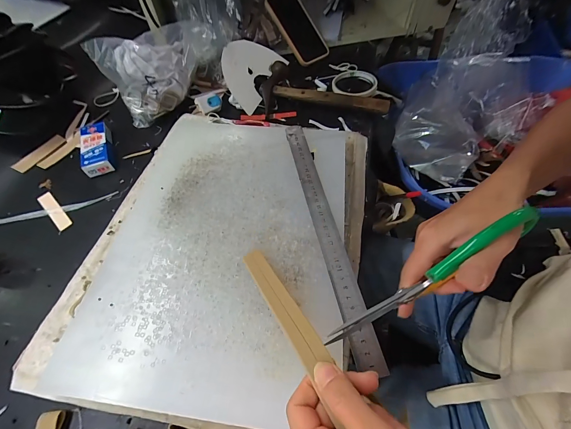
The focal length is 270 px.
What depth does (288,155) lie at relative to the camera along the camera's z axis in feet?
1.230

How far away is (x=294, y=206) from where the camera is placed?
33.0 cm

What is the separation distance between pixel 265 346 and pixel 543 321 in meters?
0.249

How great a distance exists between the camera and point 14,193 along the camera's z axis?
41.1 cm

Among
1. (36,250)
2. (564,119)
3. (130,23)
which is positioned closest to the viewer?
(564,119)

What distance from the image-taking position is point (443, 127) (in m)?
0.611

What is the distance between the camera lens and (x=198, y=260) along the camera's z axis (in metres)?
0.293

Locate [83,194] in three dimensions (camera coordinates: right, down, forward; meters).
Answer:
(-0.305, -0.030, 0.410)

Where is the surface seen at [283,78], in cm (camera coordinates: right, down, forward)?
(-0.3, -26.4, 52.6)

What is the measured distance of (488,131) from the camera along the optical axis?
26.02 inches

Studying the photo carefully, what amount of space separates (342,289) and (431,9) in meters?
0.691

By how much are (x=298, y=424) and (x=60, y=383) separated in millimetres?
210

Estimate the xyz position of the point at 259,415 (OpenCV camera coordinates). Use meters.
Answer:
(-0.021, 0.160, 0.216)

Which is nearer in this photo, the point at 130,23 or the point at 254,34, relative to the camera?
the point at 254,34

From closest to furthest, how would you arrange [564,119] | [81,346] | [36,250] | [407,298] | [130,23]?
[407,298]
[81,346]
[564,119]
[36,250]
[130,23]

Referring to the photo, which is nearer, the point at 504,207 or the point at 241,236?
the point at 504,207

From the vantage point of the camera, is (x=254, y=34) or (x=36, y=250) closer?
(x=36, y=250)

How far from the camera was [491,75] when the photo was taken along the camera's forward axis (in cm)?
61.7

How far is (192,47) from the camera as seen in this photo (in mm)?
475

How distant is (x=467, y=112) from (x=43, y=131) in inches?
34.47

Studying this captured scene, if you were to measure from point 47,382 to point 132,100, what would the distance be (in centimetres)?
42.6

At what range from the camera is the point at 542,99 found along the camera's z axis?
58.6 cm

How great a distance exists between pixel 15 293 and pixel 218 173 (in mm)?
280
